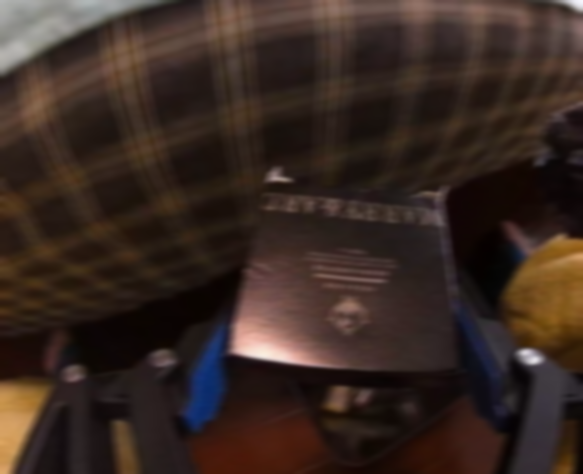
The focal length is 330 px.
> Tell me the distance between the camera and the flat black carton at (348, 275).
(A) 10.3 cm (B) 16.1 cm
A
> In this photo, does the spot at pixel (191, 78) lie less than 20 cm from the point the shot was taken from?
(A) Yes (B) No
A
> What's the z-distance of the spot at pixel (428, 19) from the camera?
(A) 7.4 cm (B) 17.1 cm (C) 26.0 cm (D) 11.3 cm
D
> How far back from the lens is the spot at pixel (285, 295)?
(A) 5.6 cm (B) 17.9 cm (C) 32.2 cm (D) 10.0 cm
D
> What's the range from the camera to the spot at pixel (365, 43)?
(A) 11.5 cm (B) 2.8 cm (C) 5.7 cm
A
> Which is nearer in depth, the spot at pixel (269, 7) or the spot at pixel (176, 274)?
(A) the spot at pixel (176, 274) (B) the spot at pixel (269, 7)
B
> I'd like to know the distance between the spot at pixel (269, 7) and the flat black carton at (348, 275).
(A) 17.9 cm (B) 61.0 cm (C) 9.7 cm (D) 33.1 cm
C
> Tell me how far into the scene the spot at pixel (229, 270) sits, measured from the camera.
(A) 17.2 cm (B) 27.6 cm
B
